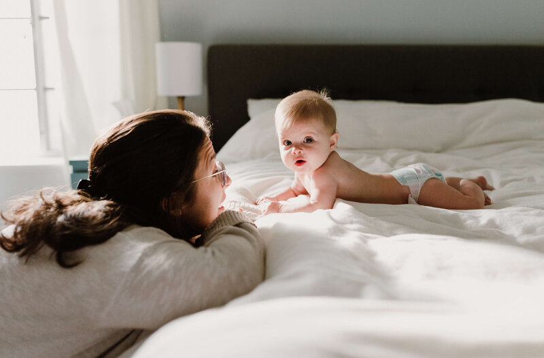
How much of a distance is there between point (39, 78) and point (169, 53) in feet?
3.50

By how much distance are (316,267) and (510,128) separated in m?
1.99

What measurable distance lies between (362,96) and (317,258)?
88.7 inches

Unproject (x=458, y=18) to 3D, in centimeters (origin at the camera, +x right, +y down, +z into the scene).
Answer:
(125, -107, 296)

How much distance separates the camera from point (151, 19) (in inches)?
112

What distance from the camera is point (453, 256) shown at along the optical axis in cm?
81

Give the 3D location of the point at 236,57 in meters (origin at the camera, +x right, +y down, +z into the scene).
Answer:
(-0.23, -0.77, 2.79)

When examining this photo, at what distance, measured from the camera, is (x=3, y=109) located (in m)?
3.09

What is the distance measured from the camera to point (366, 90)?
111 inches

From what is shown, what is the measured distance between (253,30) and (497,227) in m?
2.29

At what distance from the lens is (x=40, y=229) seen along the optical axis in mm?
703

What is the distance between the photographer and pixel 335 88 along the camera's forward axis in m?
2.82

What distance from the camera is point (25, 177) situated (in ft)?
9.18

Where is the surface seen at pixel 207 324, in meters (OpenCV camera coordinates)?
(-0.09, 0.19, 0.58)

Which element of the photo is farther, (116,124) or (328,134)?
(328,134)

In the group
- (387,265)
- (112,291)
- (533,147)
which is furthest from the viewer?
(533,147)

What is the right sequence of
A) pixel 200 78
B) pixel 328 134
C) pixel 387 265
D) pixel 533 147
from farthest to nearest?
pixel 200 78
pixel 533 147
pixel 328 134
pixel 387 265

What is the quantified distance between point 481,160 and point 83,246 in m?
1.92

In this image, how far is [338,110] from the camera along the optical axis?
241 centimetres

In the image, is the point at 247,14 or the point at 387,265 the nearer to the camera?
the point at 387,265

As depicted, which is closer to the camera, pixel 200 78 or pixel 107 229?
pixel 107 229

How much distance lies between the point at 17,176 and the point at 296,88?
6.09ft

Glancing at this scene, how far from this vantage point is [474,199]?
133cm
